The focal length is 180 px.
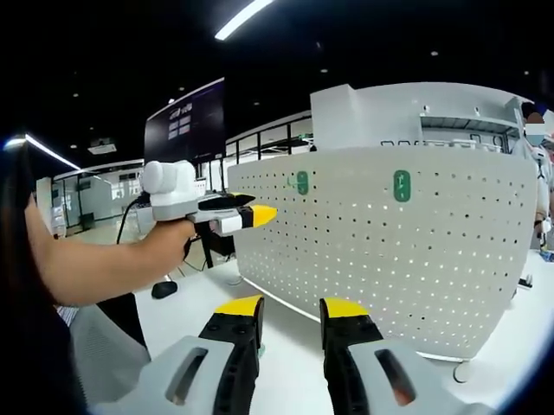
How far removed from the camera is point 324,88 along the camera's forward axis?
258.0cm

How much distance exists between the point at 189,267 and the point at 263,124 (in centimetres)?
380.4

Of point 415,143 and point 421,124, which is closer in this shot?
point 421,124

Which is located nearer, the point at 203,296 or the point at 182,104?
the point at 203,296

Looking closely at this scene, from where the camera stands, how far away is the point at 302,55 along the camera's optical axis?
5.820 ft

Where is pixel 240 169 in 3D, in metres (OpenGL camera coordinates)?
(-0.130, 0.119, -0.480)

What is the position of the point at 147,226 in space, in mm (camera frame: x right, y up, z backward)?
(-3066, -321, -3139)

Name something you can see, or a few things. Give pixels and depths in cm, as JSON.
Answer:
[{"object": "white table", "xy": [286, 346], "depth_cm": 30.5}, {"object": "pegboard", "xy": [389, 260], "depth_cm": 25.0}]

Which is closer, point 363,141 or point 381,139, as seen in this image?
point 381,139

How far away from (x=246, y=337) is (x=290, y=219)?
31.7 cm

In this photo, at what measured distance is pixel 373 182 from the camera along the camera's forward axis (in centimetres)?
25.1

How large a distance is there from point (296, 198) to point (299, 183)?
0.031m

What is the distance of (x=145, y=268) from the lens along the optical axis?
0.545ft

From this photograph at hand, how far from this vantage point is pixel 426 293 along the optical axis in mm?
206

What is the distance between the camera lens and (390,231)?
0.796 ft

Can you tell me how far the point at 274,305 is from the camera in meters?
0.446

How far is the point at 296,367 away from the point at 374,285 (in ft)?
0.688

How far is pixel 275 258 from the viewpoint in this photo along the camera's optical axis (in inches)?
17.30
